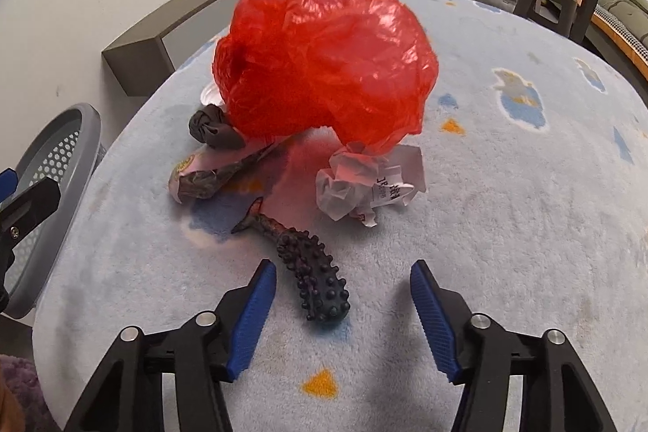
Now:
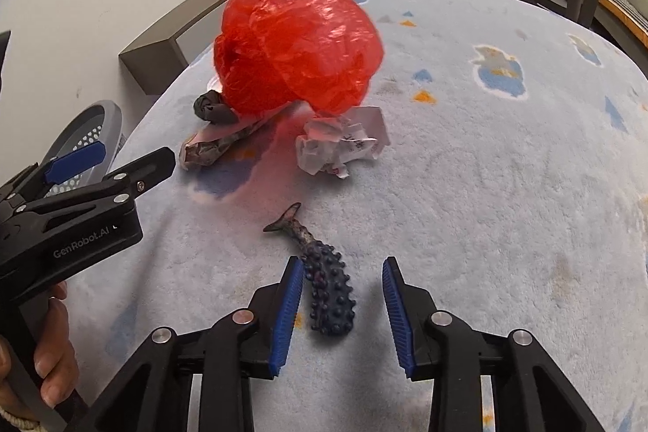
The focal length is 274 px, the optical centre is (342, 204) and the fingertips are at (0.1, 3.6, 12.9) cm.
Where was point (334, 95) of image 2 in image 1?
[384, 126]
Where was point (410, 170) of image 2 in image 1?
[446, 214]
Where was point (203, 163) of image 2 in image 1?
[199, 195]
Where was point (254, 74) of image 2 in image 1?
[270, 89]
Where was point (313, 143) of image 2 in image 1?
[341, 184]
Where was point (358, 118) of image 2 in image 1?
[394, 157]
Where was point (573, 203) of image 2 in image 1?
[593, 243]
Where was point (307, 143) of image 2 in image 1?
[334, 183]
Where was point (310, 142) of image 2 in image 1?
[338, 183]
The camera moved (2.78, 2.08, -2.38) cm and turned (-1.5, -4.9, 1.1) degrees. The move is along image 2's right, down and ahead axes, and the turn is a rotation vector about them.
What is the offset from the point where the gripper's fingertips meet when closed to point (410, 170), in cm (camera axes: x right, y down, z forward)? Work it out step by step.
In image 1: (446, 214)
Lens distortion: small
Corrected for the turn = (446, 214) rotated by (1.5, 4.9, -1.1) degrees = (474, 205)
Shift in x = 474 − 410 = 64 px
Pixels from centre = 474 − 342 = 132 px
Depth = (focal length × move right − pixels from centre × move ahead) ÷ shift = (274 × 2.78 − 132 × (-2.38)) ÷ 64 = (761.72 − (-314.16)) ÷ 64 = 1075.88 ÷ 64 = 16.8 cm
Right of the camera = (x − centre x) × depth ÷ focal length = (410 − 342) × 16.8 ÷ 274 = 4.2 cm
Down from the camera = (y − centre y) × depth ÷ focal length = (170 − 204) × 16.8 ÷ 274 = -2.1 cm
From the fingertips = (right, down, depth) − fingertips = (4.2, -2.1, 16.8) − (0.1, 3.6, 12.9) = (4.1, -5.7, 3.9) cm
Between the fingers? no
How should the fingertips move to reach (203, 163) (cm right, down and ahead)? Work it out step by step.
In image 1: (199, 195)
Lens distortion: too large to triangulate
Depth ≈ 17.0 cm
Right of the camera ≈ -9.6 cm
Down from the camera ≈ -2.8 cm
From the fingertips = (right, down, depth) − fingertips = (-9.6, -2.8, 17.0) − (0.1, 3.6, 12.9) = (-9.7, -6.4, 4.1) cm
Between the fingers? no
